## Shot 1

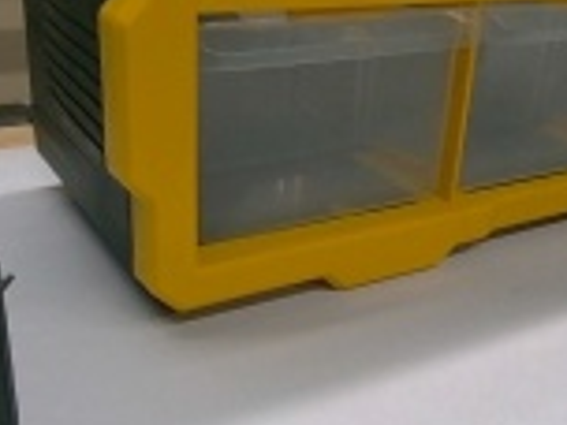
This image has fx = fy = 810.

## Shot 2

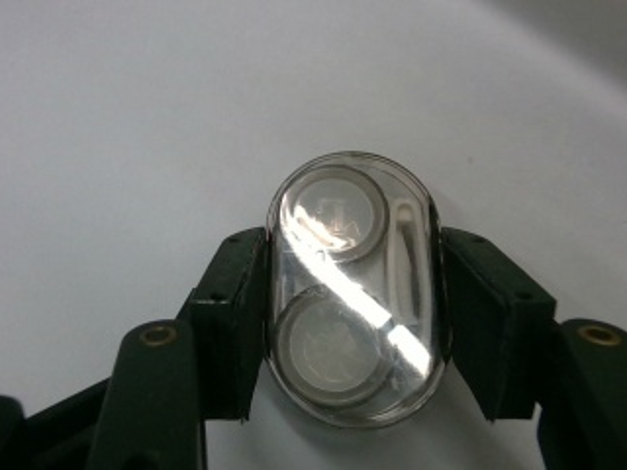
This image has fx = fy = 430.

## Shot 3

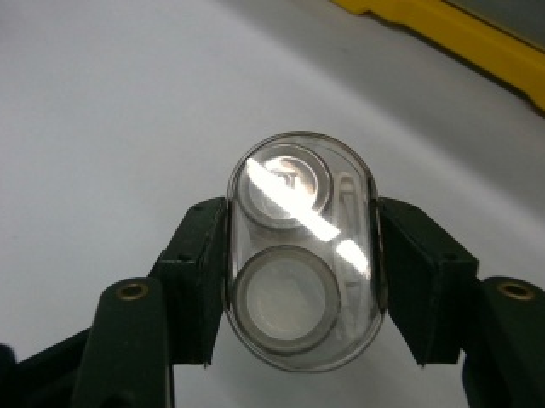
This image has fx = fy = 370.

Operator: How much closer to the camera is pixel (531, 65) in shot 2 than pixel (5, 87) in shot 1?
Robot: 1314 mm.
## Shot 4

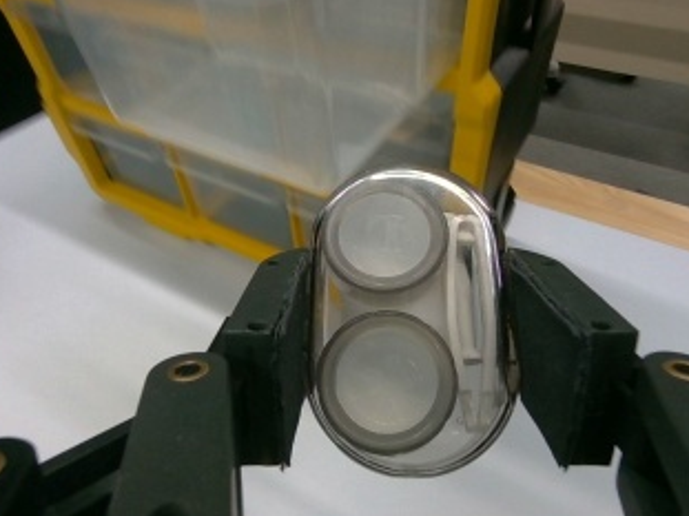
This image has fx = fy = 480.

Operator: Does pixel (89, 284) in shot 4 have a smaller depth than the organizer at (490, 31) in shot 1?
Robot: No.
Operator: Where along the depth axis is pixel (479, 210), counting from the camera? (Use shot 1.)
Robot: 341 mm.
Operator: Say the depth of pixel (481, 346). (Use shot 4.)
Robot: 80 mm.
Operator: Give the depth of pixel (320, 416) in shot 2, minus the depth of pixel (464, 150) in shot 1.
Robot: -265 mm.
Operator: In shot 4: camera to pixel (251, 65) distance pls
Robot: 240 mm.
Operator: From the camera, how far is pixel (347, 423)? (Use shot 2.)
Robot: 74 mm.
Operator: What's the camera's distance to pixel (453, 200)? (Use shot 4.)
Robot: 88 mm.
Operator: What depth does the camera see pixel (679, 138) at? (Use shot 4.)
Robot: 1617 mm.
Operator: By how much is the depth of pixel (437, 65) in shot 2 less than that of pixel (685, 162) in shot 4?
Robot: 1383 mm.
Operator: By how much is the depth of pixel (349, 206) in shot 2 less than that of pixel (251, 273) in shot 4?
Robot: 344 mm.
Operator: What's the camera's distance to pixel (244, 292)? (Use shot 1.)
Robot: 291 mm.
